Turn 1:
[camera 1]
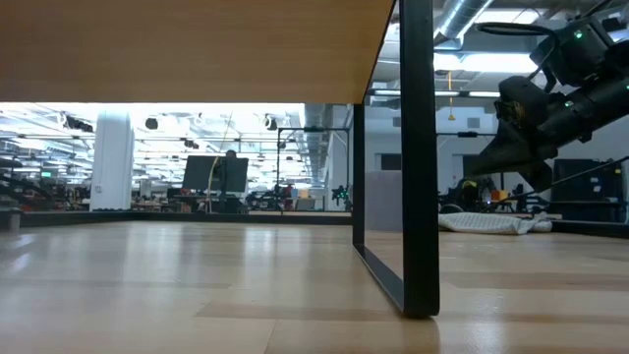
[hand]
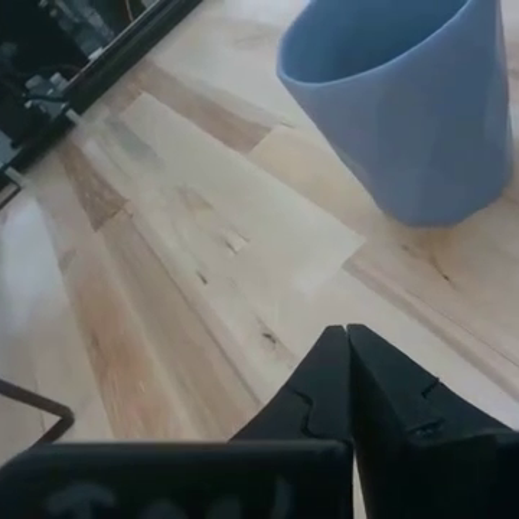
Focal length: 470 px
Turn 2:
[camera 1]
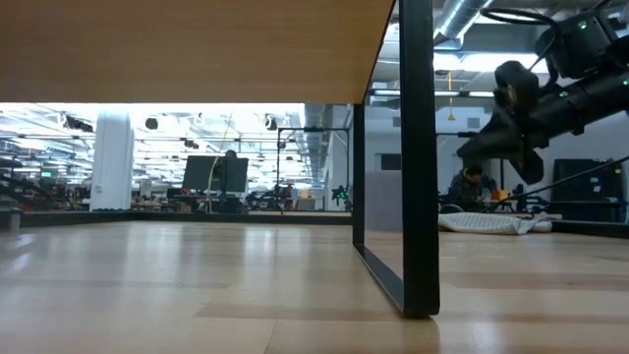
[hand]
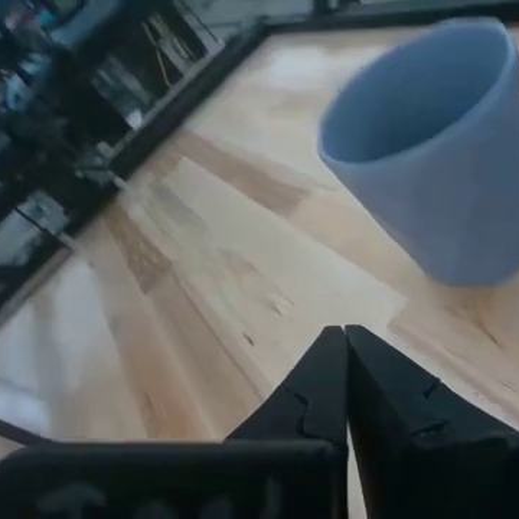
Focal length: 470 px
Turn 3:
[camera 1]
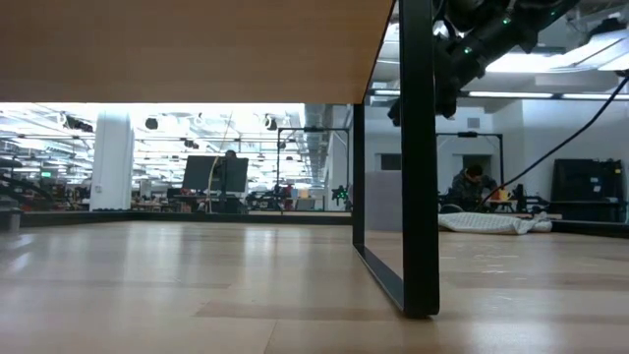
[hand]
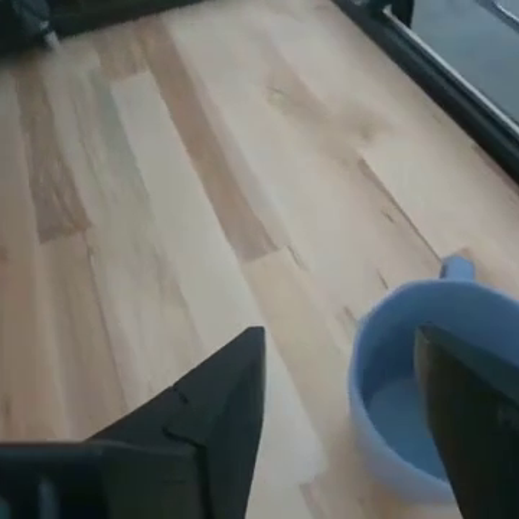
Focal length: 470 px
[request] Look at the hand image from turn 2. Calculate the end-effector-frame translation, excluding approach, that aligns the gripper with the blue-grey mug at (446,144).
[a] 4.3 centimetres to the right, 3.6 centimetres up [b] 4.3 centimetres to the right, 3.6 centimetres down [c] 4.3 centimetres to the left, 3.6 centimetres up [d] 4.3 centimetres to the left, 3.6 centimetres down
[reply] [a]
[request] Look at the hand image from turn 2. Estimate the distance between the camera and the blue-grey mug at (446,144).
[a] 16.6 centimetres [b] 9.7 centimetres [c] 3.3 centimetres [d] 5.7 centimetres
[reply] [a]
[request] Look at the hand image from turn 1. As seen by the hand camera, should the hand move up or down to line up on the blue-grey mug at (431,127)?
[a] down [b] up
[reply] [b]
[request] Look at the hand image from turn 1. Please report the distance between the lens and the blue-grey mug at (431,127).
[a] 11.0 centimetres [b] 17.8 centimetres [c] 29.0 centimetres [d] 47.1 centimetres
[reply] [b]
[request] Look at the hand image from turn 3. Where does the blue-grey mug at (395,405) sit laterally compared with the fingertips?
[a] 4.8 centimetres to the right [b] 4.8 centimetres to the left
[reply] [a]
